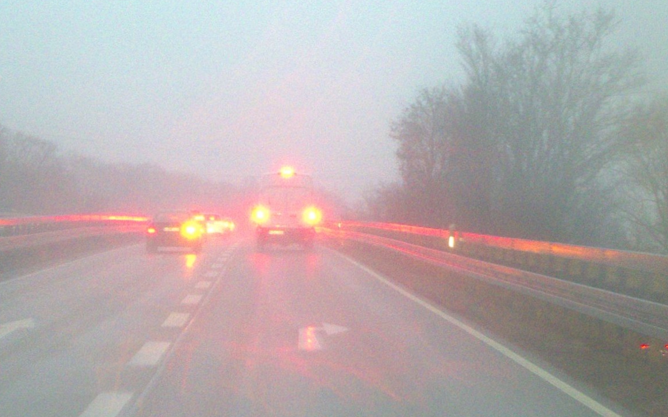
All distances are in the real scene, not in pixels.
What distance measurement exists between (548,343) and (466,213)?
15956mm

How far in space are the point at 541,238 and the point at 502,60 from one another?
5.79 ft

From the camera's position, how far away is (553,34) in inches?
757

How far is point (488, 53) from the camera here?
19430 millimetres

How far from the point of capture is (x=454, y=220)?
3768 centimetres

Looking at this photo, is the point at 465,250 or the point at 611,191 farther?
the point at 465,250

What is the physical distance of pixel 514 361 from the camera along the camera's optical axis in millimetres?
19377

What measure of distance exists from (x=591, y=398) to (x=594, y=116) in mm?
4016

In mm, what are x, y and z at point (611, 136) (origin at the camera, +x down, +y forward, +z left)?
(-699, 19355, -2702)

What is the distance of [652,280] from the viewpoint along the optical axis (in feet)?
63.0

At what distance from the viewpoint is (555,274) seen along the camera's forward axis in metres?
19.3

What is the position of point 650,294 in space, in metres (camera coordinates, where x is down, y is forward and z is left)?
(0.83, 19.37, -3.09)

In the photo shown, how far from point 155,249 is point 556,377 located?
4479cm

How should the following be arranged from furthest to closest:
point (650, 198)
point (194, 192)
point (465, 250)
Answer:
point (194, 192), point (465, 250), point (650, 198)

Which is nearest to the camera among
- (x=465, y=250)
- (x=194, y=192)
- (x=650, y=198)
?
(x=650, y=198)

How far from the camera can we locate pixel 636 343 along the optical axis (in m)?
19.3

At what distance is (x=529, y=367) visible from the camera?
1934cm

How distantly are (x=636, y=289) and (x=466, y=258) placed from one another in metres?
18.5

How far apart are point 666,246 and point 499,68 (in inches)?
92.6

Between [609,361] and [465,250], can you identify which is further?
[465,250]

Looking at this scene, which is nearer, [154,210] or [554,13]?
[554,13]

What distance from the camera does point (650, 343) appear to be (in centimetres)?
1923

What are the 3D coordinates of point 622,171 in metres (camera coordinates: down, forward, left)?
(-0.36, 19.25, -2.79)
